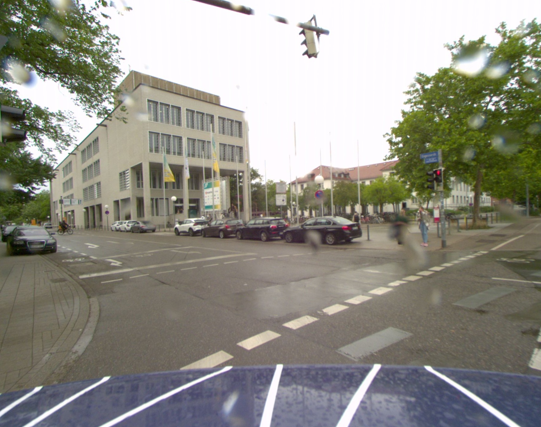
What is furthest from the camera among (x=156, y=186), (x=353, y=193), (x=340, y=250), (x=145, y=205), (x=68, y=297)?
(x=156, y=186)

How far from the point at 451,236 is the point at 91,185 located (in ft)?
182

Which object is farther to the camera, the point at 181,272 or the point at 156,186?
the point at 156,186

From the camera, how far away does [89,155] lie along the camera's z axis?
51993 mm

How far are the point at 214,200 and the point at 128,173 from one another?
2427 centimetres

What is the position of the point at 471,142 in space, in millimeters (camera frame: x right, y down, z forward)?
(9665, -3394, 13603)

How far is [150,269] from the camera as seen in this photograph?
387 inches

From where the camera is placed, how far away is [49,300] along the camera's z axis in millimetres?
6679

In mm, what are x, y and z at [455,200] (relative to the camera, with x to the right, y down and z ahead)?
(39840, -2667, 60957)

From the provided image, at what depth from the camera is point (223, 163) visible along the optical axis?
4632 centimetres

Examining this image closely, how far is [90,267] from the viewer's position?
11.4 meters

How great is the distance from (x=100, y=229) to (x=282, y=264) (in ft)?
162

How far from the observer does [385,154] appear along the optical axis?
1934 centimetres

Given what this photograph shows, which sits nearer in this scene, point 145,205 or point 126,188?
point 126,188

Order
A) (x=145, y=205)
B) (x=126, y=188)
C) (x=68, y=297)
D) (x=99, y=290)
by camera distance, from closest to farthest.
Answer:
(x=68, y=297)
(x=99, y=290)
(x=126, y=188)
(x=145, y=205)

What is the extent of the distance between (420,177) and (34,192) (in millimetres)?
64658

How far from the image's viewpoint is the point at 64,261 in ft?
43.6

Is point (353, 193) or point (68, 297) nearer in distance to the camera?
point (68, 297)

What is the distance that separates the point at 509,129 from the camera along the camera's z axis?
1466 centimetres

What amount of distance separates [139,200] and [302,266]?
45303mm

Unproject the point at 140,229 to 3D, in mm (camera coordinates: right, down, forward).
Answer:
(-15020, 1862, 33850)

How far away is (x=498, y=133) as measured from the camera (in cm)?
1527

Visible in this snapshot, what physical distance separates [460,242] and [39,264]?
1800cm
